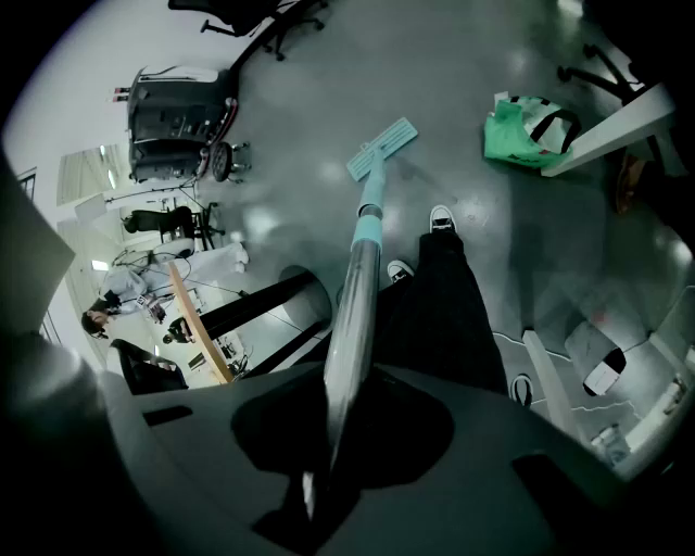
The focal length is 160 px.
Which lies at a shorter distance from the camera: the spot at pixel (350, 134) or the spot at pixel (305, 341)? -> The spot at pixel (350, 134), by the look of it.
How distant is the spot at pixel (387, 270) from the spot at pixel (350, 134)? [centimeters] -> Roughly 73.3 cm.
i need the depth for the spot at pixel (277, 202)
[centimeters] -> 106.2 cm or so.
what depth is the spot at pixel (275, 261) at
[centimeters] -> Looks like 128.1 cm.
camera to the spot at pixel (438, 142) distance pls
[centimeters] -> That's 51.0 cm.
